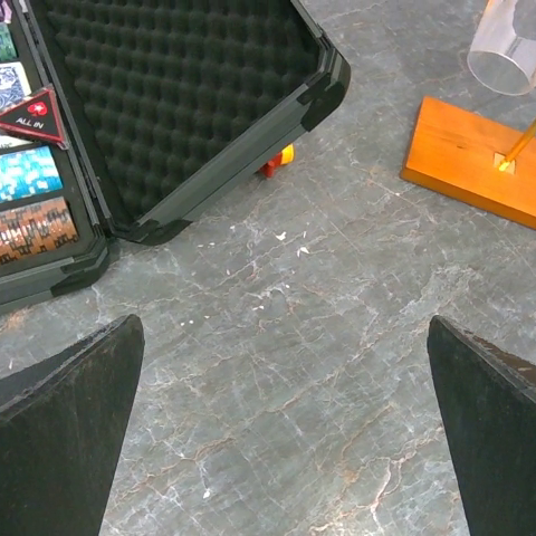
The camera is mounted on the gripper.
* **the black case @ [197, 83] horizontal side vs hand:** Left.
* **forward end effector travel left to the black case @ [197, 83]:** 0.269 m.
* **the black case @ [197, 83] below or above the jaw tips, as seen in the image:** Above.
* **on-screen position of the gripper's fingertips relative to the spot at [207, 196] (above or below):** Below.
